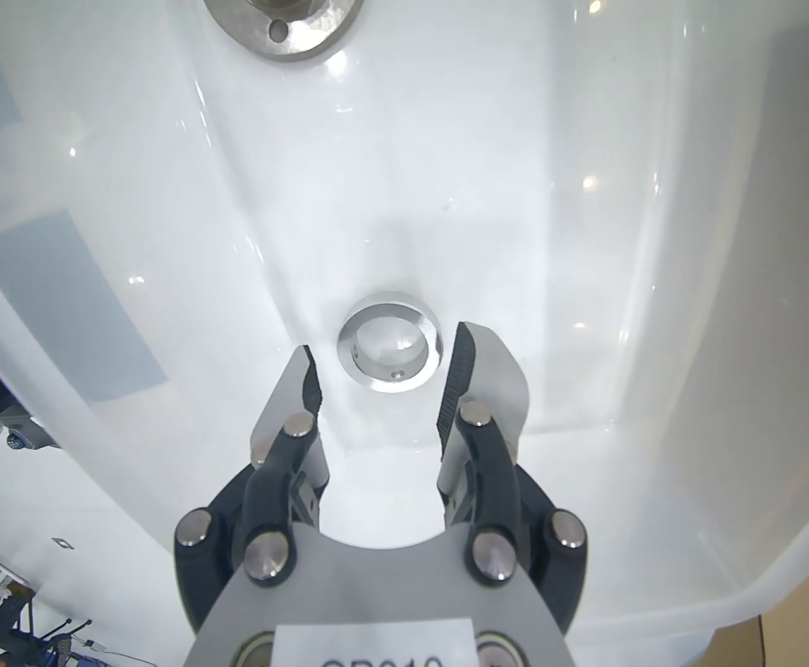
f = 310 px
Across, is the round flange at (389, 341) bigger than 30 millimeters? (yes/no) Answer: Yes
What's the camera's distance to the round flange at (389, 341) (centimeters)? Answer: Close to 15.7 centimeters.
